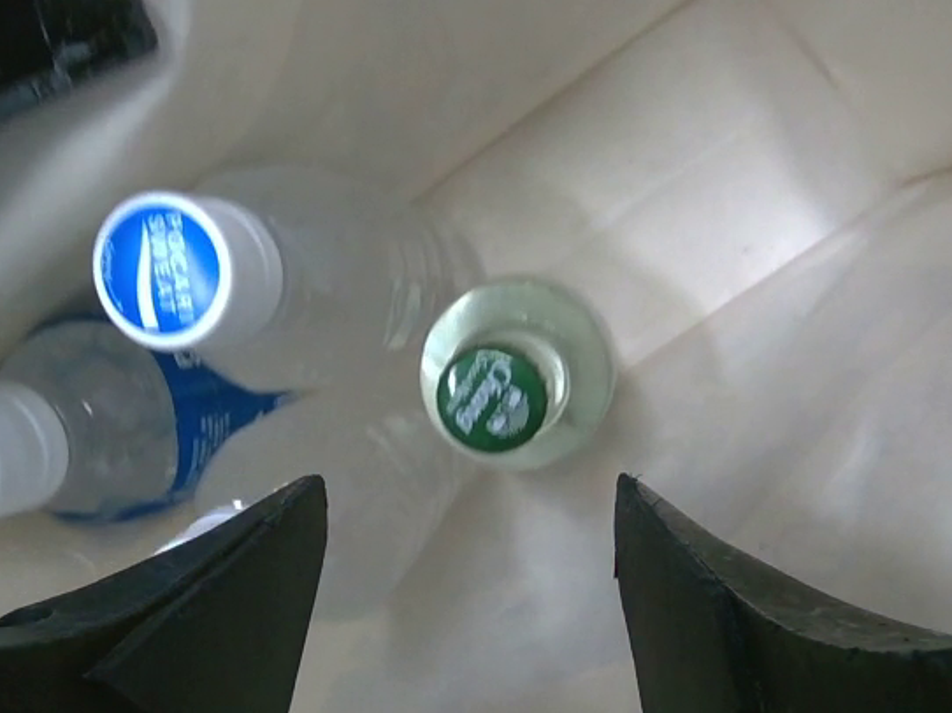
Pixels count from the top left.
- Using the usual image convention with the origin at the top-left corner, which has a smaller row index: the blue-and-white cap located at x=187, y=266 or the green cap located at x=490, y=394?
- The blue-and-white cap
- From the camera's view, is it false that the blue-and-white cap located at x=187, y=266 is to the right of the gripper?
- Yes
- To set a cup at the far left of the pair in the image, next to which object should it go, the green cap located at x=490, y=394 or the blue-and-white cap located at x=187, y=266?
- The blue-and-white cap
